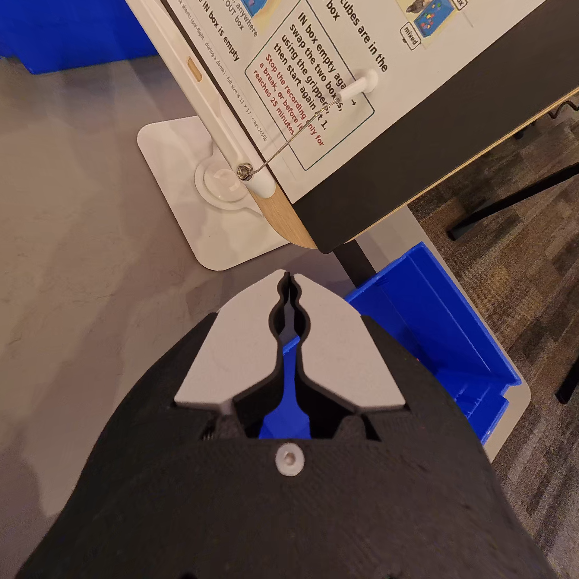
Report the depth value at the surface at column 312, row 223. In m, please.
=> I'd say 0.174 metres.
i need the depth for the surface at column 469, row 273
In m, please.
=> Close to 1.602 metres.
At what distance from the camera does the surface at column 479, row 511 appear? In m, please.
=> Its depth is about 0.046 metres.
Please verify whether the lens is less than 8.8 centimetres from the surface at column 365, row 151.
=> No.
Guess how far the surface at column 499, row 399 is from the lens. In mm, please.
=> Around 289 millimetres.
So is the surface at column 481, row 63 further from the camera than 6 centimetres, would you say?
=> Yes.
